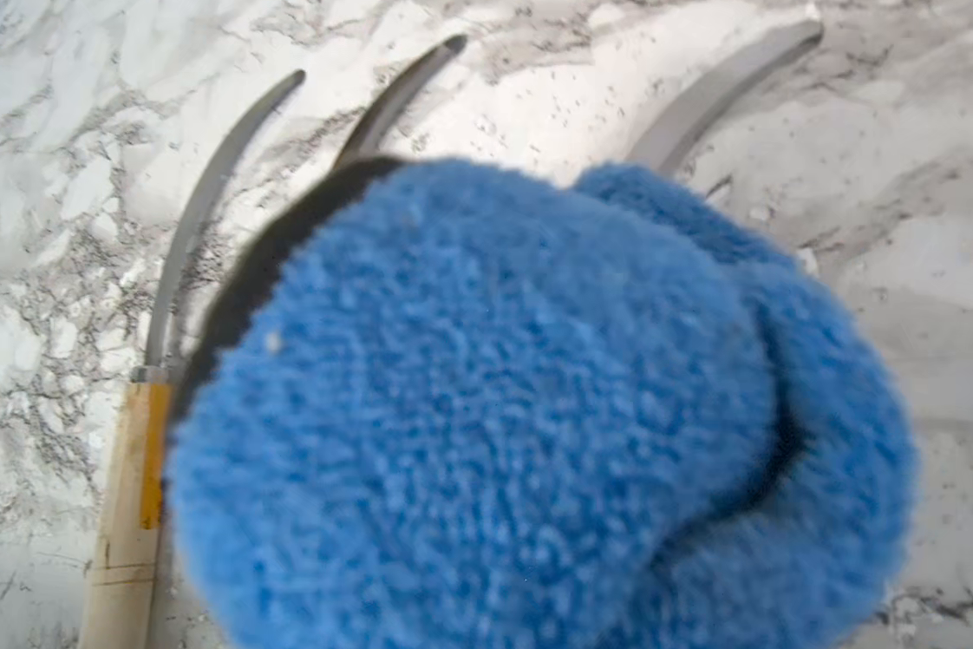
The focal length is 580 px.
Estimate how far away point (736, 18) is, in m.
0.200
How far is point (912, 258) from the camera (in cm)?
16.0
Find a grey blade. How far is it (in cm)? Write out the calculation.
Location: (224, 160)
Edges: (146, 340), (272, 87)
Span in the image = √((272 - 146)² + (340 - 87)²) = 283 px
Real span ≈ 13.9 cm
Depth = focal length × real span / span in the image = 580 × 13.9 / 283 = 28.5 cm
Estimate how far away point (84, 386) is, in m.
0.329
